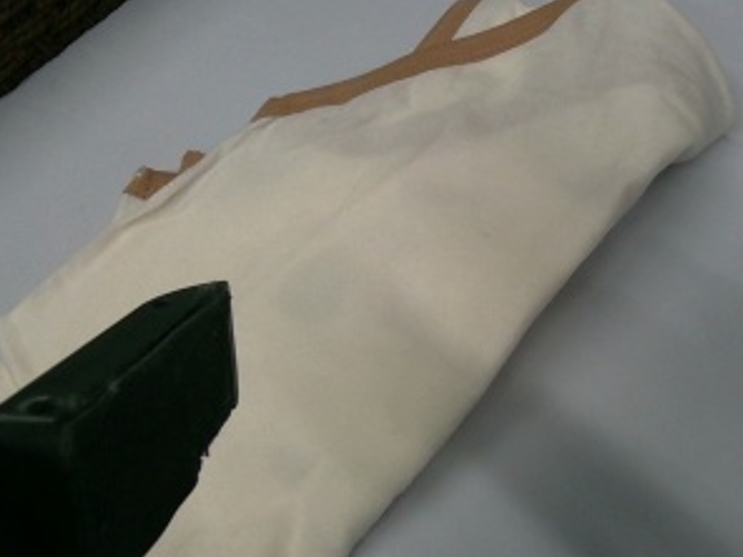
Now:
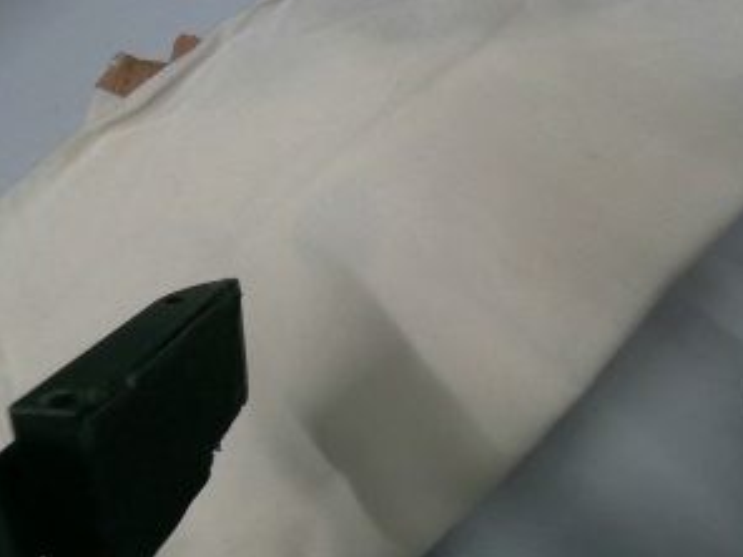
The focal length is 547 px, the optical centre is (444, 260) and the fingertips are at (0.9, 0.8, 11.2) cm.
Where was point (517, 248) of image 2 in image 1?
[438, 299]
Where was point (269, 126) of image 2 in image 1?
[259, 219]
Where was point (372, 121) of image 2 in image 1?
[336, 214]
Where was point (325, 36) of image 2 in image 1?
[300, 152]
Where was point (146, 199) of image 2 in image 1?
[163, 276]
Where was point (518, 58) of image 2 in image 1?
[438, 169]
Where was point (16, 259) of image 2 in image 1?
[57, 326]
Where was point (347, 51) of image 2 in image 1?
[317, 163]
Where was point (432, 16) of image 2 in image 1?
[378, 138]
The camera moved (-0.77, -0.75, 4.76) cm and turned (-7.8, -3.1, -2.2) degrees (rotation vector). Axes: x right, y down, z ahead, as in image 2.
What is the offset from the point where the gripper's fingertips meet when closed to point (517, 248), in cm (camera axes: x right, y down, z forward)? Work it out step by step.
Match in image 1: (438, 299)
Lens distortion: small
Corrected for the turn = (438, 299) rotated by (7.8, 3.1, 2.2) degrees = (468, 225)
Parallax in x = 468 - 517 = -49 px
Pixels from centre = 468 - 444 = 24 px
Depth = (focal length · move right - pixels from centre · move ahead) / parallax = (547 · (-0.77) - 24 · 4.76) / (-49) = (-421.19 - 114.24) / (-49) = -535.43 / (-49) = 10.9 cm
Right of the camera = (x - centre x) · depth / focal length = (517 - 444) · 10.9 / 547 = 1.5 cm
Down from the camera = (y - centre y) · depth / focal length = (248 - 260) · 10.9 / 547 = -0.2 cm
Offset = (right, down, depth) - fingertips = (1.5, -0.2, 10.9) - (0.9, 0.8, 11.2) = (0.6, -1.0, -0.3) cm
Between the fingers? maybe
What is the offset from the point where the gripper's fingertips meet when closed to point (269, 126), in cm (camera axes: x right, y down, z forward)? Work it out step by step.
Match in image 1: (259, 219)
Lens distortion: small
Corrected for the turn = (259, 219) rotated by (7.8, 3.1, 2.2) degrees = (291, 138)
Parallax in x = 291 - 269 = 22 px
Pixels from centre = 291 - 444 = -153 px
Depth = (focal length · move right - pixels from centre · move ahead) / parallax = (547 · (-0.77) - (-153) · 4.76) / 22 = (-421.19 - (-728.28)) / 22 = 307.09 / 22 = 14.0 cm
Right of the camera = (x - centre x) · depth / focal length = (269 - 444) · 14.0 / 547 = -4.5 cm
Down from the camera = (y - centre y) · depth / focal length = (126 - 260) · 14.0 / 547 = -3.4 cm
Offset = (right, down, depth) - fingertips = (-4.5, -3.4, 14.0) - (0.9, 0.8, 11.2) = (-5.4, -4.2, 2.8) cm
Between the fingers? no
